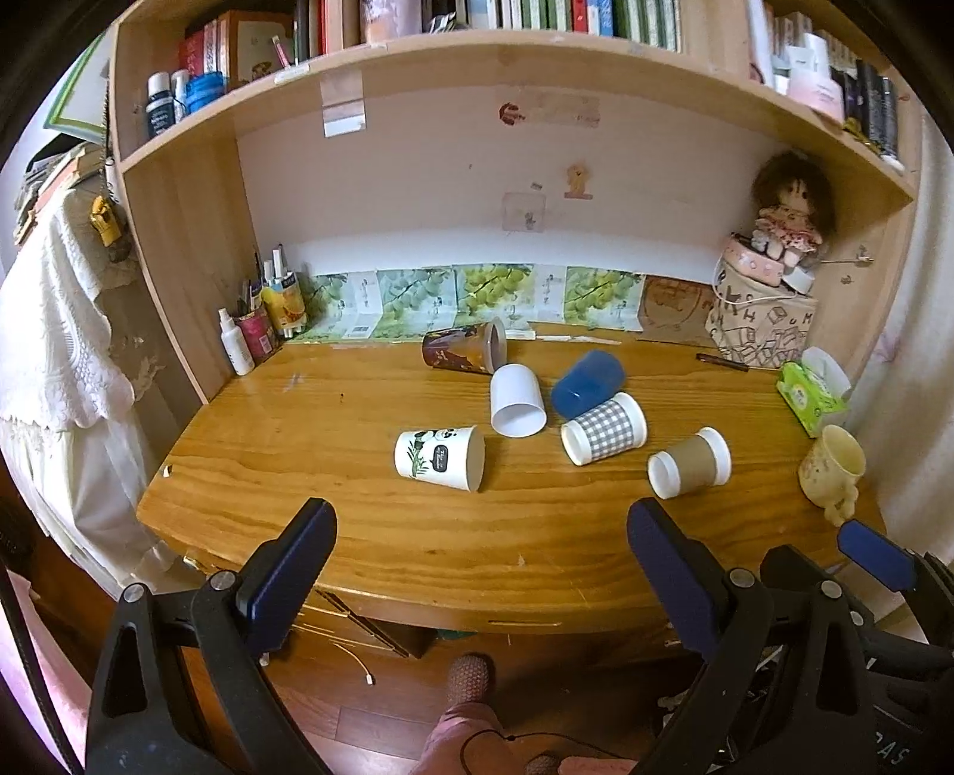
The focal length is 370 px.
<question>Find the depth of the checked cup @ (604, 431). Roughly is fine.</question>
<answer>39 centimetres</answer>
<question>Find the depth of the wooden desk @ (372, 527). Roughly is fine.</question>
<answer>36 centimetres</answer>
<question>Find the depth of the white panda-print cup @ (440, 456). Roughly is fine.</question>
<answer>37 centimetres</answer>
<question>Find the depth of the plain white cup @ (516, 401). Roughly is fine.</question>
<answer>43 centimetres</answer>
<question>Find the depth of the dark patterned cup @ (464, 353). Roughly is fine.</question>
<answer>52 centimetres</answer>
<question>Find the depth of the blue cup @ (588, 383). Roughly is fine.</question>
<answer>45 centimetres</answer>
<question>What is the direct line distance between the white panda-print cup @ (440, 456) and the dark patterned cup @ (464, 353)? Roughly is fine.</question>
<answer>20 centimetres</answer>
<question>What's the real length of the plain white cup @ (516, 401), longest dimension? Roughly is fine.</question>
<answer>10 centimetres</answer>
